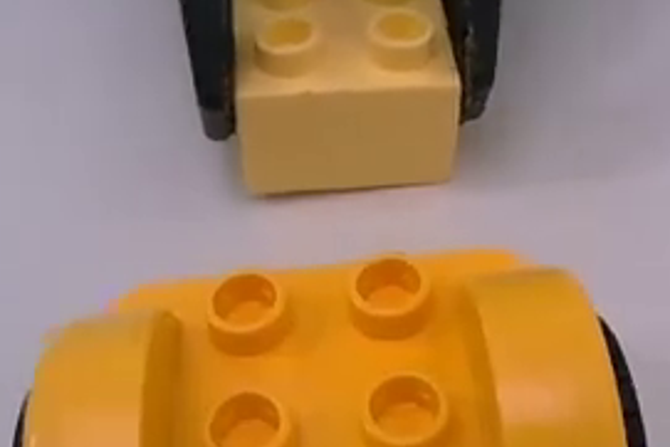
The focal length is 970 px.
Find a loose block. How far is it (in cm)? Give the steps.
Location: (344, 137)
Edge pixels: (237, 75), (457, 69)
Size in pixels = sqrt((457 - 237)^2 + (75 - 69)^2) = 220 px
True size ≈ 3.1 cm
Distance = focal length * true size / size in pixels = 970 * 3.1 / 220 = 13.7 cm
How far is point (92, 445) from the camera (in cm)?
9.0
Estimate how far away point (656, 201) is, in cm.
14.7
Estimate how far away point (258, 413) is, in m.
0.102
